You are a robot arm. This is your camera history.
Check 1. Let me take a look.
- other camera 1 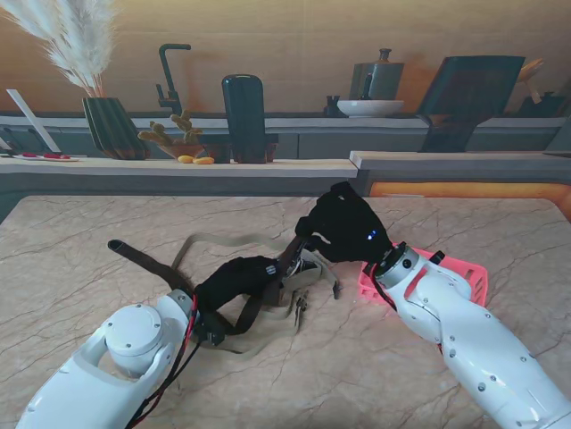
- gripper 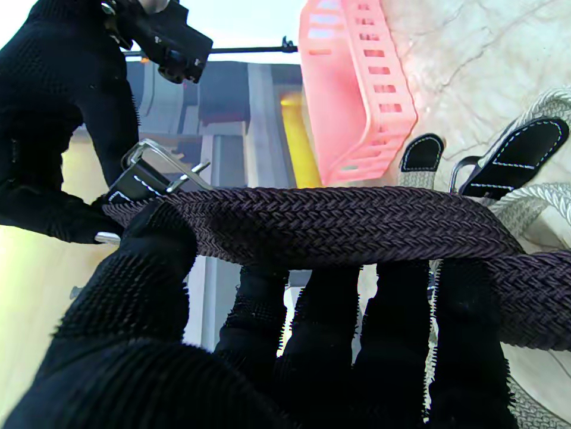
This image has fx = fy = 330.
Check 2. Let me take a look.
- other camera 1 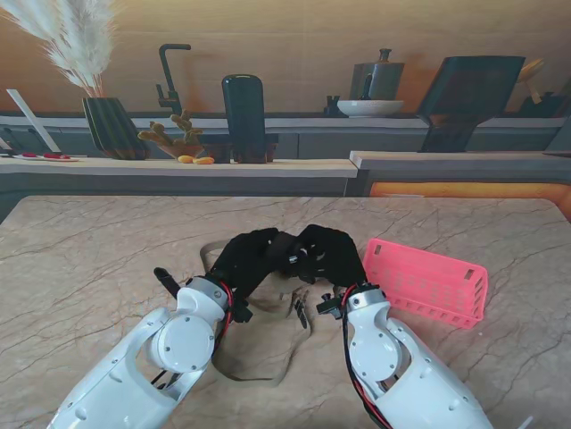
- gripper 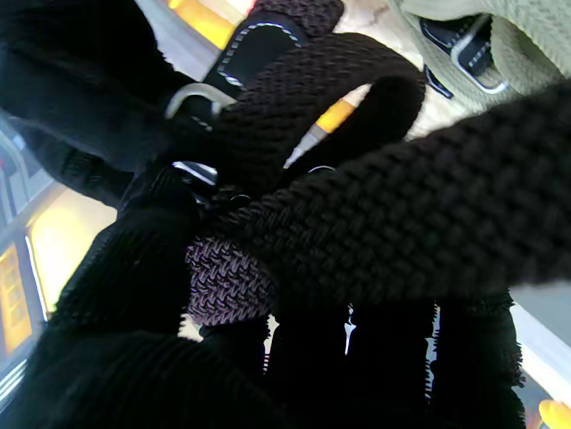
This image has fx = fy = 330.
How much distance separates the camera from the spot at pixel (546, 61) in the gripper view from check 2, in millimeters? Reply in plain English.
The z-distance from the camera to the spot at pixel (546, 61) in the gripper view from check 2 is 177 millimeters.
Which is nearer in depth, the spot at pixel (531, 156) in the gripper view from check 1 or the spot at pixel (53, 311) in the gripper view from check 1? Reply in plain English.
Of the spot at pixel (531, 156) in the gripper view from check 1 and the spot at pixel (53, 311) in the gripper view from check 1, the camera is closer to the spot at pixel (531, 156) in the gripper view from check 1.
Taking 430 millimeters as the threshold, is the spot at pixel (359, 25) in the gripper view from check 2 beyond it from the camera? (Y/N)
N
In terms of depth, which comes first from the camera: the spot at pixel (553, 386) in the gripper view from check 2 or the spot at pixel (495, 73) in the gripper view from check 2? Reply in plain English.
Of the two, the spot at pixel (553, 386) in the gripper view from check 2 and the spot at pixel (495, 73) in the gripper view from check 2, the one nearest the camera is the spot at pixel (495, 73) in the gripper view from check 2.
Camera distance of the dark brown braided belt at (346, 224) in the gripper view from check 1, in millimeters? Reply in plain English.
Looking through the camera, the dark brown braided belt at (346, 224) in the gripper view from check 1 is about 101 millimeters away.
